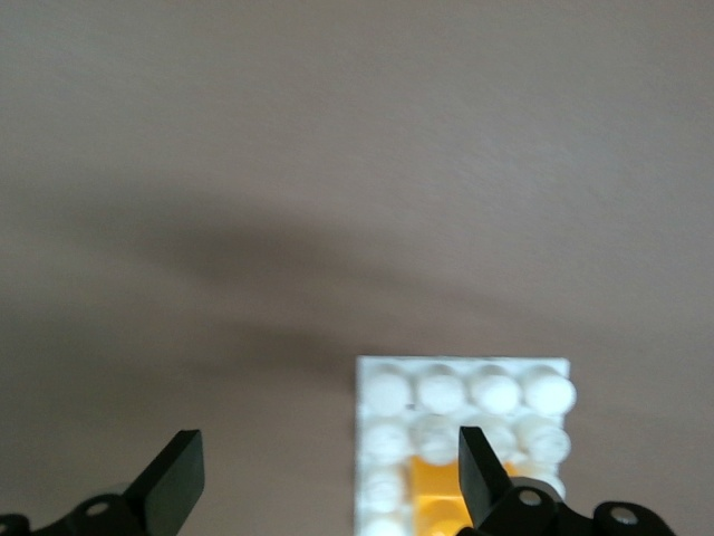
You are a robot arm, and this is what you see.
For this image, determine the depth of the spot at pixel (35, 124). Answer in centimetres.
24.0 cm.
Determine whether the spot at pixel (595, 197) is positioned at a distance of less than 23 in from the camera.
Yep.
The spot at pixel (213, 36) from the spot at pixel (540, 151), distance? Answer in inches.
7.6 in.
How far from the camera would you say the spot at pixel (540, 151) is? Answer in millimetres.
246 mm.
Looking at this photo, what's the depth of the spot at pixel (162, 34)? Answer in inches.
9.2 in.
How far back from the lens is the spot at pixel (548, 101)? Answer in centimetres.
24.1 cm.
